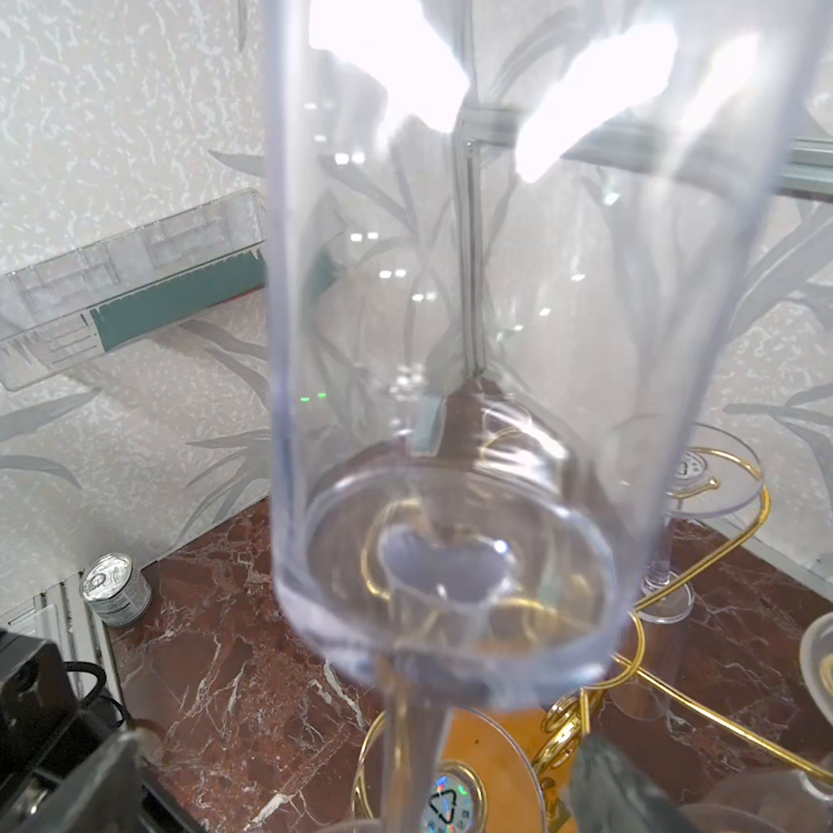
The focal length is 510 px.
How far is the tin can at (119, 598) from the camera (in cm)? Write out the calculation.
Physical size ≈ 9.4 cm
Opposite edges: (95, 562), (134, 620)
Size in pixels = √((134 − 95)² + (620 − 562)²) = 70 px
Depth = focal length × physical size / size in pixels = 510 × 9.4 / 70 = 68.5 cm
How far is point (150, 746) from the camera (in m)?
0.590
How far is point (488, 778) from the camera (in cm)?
19.6
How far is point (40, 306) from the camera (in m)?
0.616
